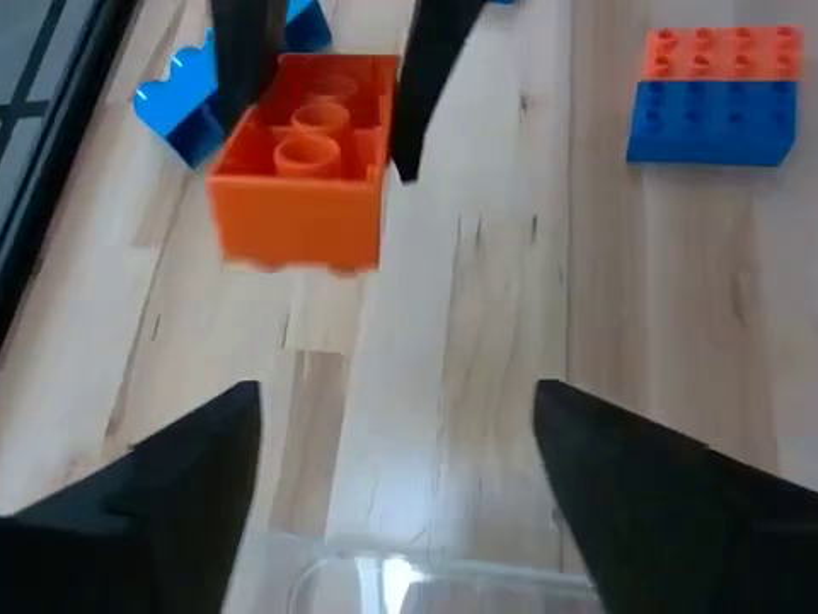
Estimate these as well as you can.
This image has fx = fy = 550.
Looking at this photo directly, which side of the picture is the blue-and-orange block near x=718, y=91 on, left or right? Answer: right
From the camera's view, would pushing the orange block near x=297, y=176 on its right side make it slide toward the blue-and-orange block near x=718, y=91? Answer: no
If the gripper were lined up over the blue block near x=706, y=121 but meant to reach the orange block near x=297, y=176, which way should it shift in the image, left or right? Answer: left
If this photo were converted to a disparity image with closer points shown lighter, which would be darker, the blue-and-orange block near x=718, y=91 or the orange block near x=297, y=176? Answer: the blue-and-orange block
